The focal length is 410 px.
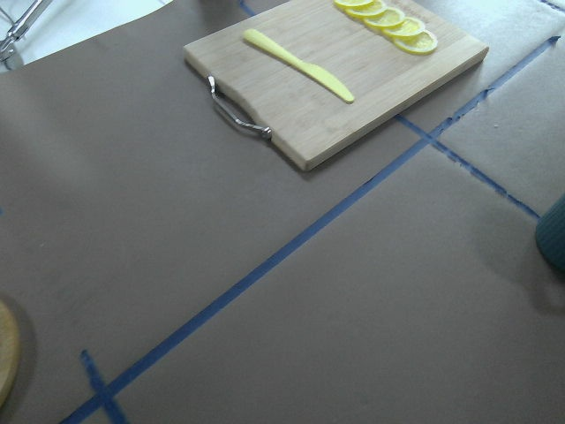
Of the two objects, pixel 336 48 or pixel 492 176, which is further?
pixel 336 48

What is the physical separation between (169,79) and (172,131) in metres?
0.09

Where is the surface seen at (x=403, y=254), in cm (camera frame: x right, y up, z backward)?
(11.1, -3.8, -38.1)

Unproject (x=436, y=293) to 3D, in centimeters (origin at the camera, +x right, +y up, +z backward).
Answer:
(13.5, -7.0, -36.1)

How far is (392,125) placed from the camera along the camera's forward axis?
1.560 feet

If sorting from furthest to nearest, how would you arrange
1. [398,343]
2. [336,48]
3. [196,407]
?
[336,48] → [398,343] → [196,407]

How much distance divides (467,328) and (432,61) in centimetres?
34.2

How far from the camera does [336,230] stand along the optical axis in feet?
1.29

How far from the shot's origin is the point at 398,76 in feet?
1.65

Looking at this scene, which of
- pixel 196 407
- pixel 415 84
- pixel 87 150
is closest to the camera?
pixel 196 407

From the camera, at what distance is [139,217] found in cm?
38.8

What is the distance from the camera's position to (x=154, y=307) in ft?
1.12

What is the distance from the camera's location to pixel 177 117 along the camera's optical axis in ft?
1.52

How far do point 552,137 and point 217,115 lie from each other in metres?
0.39

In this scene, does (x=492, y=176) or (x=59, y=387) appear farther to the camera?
(x=492, y=176)

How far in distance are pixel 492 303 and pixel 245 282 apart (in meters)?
0.22

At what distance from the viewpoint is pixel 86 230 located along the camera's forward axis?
0.38 m

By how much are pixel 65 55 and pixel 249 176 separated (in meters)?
0.30

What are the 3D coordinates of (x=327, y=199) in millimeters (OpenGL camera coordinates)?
(44, 15, -413)

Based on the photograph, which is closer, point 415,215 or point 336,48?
point 415,215

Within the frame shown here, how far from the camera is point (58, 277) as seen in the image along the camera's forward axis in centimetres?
35.1

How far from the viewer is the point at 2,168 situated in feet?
1.36

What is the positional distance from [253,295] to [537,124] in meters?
0.40
